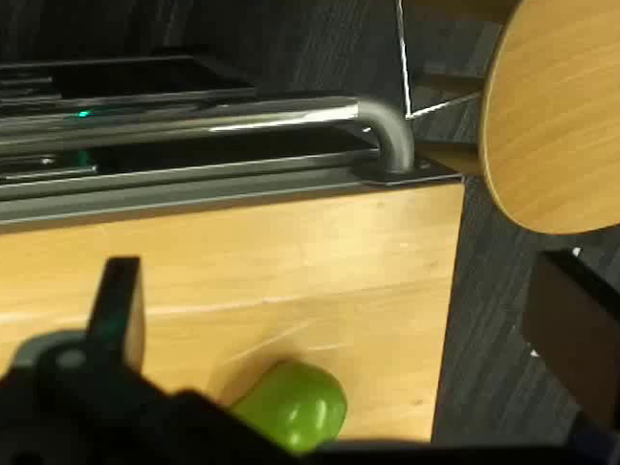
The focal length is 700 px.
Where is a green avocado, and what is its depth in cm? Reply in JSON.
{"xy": [293, 408], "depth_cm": 47.9}
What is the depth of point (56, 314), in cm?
44.9
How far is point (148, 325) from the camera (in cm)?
47.1
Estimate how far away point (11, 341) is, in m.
0.448
